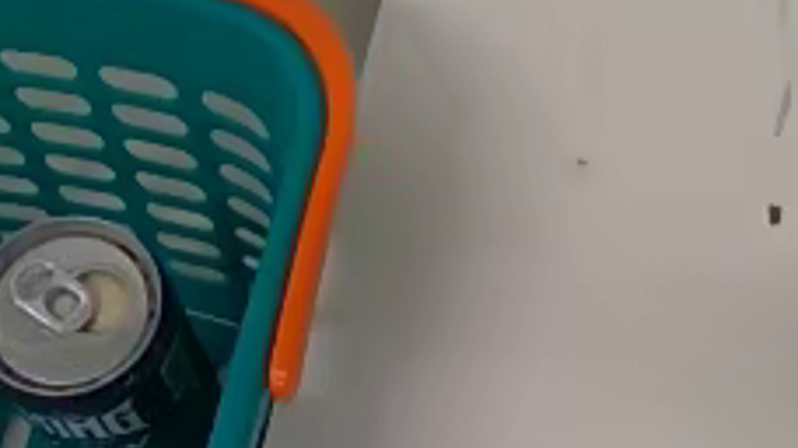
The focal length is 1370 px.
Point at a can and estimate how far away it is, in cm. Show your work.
Position in the image: (78, 327)
Edge pixels: (40, 428), (180, 312)
Span in pixels = √((180 - 40)² + (428 - 312)²) = 182 px
Actual span ≈ 5.1 cm
Depth = focal length × actual span / span in pixels = 1370 × 5.1 / 182 = 38.4 cm
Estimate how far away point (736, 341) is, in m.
0.384
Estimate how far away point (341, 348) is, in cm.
38.7
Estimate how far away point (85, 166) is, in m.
0.474
